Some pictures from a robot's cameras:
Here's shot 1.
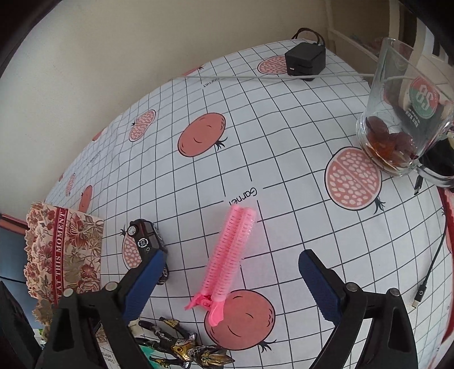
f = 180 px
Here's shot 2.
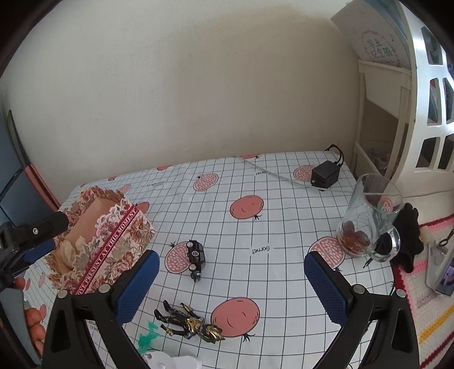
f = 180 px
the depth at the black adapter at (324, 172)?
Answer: 13.9 inches.
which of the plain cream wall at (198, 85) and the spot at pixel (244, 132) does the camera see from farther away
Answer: The spot at pixel (244, 132).
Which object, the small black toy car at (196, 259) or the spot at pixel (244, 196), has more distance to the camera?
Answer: The spot at pixel (244, 196).
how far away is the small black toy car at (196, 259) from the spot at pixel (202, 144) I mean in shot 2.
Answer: 17.4 inches.
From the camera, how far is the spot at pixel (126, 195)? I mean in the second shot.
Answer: 18.7 inches.
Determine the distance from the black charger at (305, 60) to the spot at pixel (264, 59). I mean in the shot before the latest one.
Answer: 3.9 inches.
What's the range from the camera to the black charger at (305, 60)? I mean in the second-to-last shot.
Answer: 6.5 inches.
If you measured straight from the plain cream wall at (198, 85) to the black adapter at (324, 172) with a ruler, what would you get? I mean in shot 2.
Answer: 17.3 inches.
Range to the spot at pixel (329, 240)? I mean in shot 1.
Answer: 5.1 inches.
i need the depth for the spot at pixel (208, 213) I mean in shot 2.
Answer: 14.4 inches.
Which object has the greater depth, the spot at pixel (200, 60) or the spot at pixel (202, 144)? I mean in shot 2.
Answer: The spot at pixel (202, 144).
